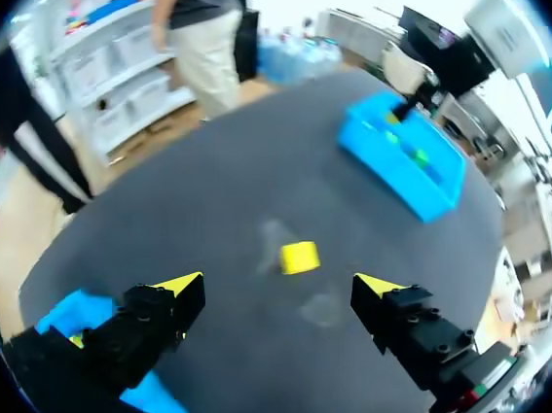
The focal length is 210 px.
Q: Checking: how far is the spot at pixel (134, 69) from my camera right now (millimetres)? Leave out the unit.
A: 759
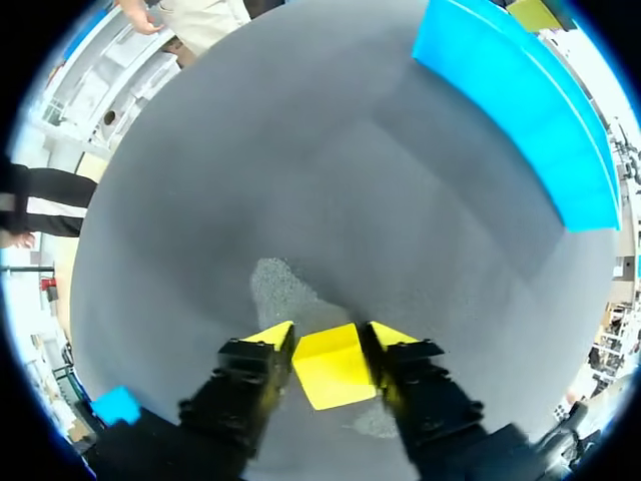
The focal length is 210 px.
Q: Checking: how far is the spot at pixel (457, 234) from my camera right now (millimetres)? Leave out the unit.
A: 109
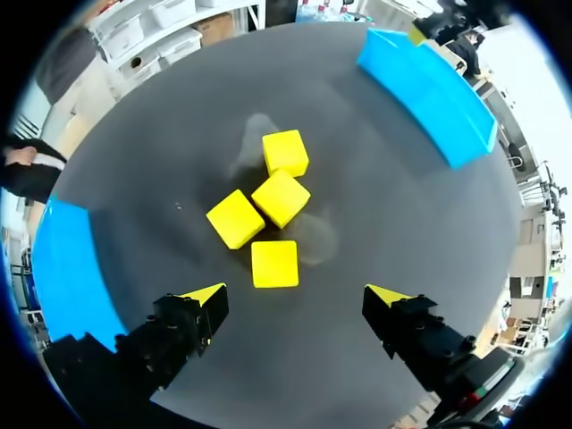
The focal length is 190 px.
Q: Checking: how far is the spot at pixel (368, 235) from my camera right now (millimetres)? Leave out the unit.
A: 163
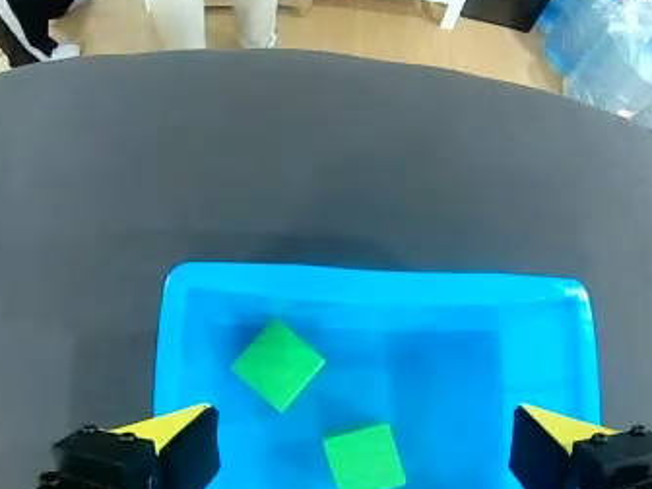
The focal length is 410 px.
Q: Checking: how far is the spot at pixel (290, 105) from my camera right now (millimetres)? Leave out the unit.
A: 252
